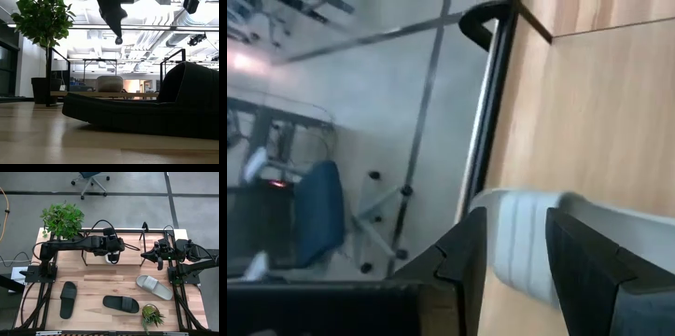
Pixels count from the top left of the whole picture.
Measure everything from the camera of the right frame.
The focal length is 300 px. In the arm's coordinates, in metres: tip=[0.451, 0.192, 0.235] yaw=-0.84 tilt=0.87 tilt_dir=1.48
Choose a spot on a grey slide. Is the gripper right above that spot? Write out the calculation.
Grey slide: at (670, 246)
Where the gripper would land: (644, 235)
Error right in the picture: about 0.017 m
Error up in the picture: about -0.008 m
Picture right, in the arm's axes = (cos(yaw), sin(yaw)) = (cos(-0.84), sin(-0.84)) = (0.667, -0.745)
Picture up, in the arm's axes = (-sin(yaw), cos(yaw)) = (0.745, 0.667)
Move = error right * picture right + error up * picture up = 0.017 * (0.667, -0.745) + (-0.008) * (0.745, 0.667) = (0.005, -0.018) m
New position = tip + move = (0.451, 0.192) + (0.005, -0.018) = (0.456, 0.174) m
Distance to move = sqrt(0.005^2 + (-0.018)^2) = 0.019 m
Lined up (within 0.02 m)? 0.019 < 0.02, so yes
